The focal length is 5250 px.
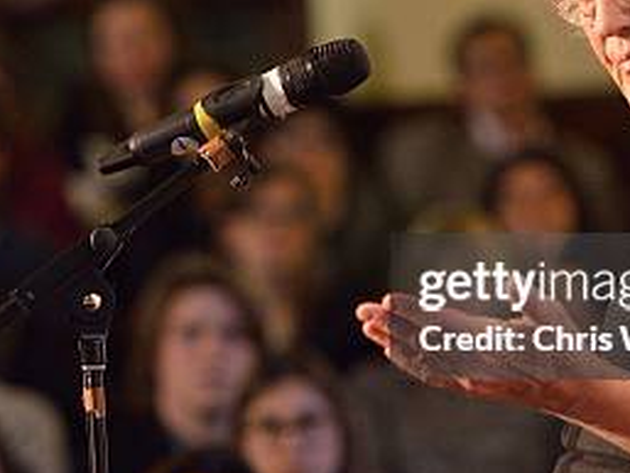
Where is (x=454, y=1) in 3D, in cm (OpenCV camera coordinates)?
(36, -61, 1351)

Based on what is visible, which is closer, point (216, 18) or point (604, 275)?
point (604, 275)

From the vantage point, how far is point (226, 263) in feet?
32.8

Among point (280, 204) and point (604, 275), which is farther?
point (280, 204)

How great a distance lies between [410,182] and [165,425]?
296 centimetres

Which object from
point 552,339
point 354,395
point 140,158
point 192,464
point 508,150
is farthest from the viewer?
point 508,150

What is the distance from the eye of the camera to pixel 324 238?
33.8 ft

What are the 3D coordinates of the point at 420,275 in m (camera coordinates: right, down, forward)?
(0.08, 0.03, 4.15)

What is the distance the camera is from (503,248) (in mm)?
4280

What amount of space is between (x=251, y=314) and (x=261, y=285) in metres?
1.05

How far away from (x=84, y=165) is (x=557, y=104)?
6.78 feet

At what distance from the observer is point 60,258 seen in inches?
179

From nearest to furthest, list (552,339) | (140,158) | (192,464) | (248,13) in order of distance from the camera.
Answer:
(552,339)
(140,158)
(192,464)
(248,13)

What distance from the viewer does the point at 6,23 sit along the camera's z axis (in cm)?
1474

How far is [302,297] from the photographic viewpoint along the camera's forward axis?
9.73 m

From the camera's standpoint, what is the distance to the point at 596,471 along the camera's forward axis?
13.9ft

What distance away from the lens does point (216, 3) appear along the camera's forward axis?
14762 mm

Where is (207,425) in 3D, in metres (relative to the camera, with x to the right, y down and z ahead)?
(-0.18, 0.31, 8.66)

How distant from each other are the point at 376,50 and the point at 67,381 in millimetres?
4443

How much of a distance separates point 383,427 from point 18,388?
0.94 m

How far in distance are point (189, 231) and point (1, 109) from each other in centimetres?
91

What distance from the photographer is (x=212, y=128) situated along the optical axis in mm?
4471

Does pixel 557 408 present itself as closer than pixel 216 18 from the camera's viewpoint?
Yes
